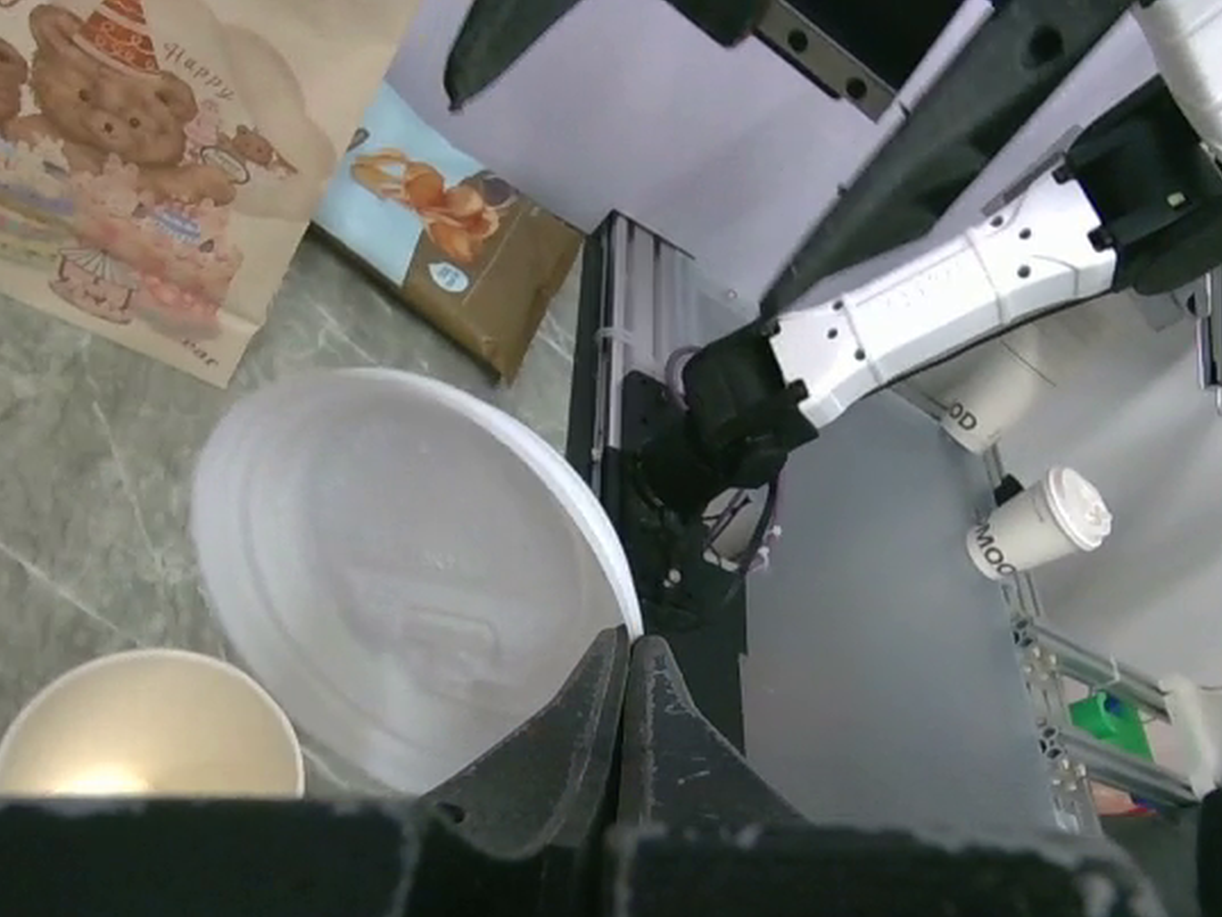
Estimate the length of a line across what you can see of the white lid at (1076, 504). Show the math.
Real span ~ 8.7 cm
Endpoints: (1056, 467), (1099, 545)
Span in pixels = sqrt((1099 - 1056)**2 + (545 - 467)**2) = 89 px
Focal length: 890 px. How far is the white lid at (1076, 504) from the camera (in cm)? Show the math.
Distance = focal length * real span / span in pixels = 890 * 8.7 / 89 = 87.0 cm
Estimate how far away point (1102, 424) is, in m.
1.185
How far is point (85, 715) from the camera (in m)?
0.288
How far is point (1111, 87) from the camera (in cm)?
73.7
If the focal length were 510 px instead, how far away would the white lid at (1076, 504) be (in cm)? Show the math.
Distance = focal length * real span / span in pixels = 510 * 8.7 / 89 = 49.9 cm
